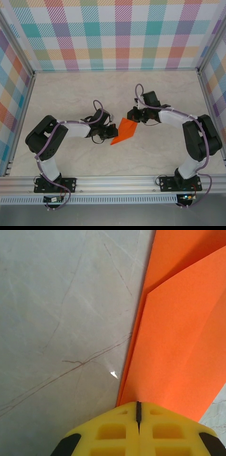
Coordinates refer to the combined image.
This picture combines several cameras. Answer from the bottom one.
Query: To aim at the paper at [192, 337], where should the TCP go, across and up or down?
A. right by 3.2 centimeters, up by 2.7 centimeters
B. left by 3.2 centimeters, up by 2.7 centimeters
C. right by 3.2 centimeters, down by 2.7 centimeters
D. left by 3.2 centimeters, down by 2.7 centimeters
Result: A.
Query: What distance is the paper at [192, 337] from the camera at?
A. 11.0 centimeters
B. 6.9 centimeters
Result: A.
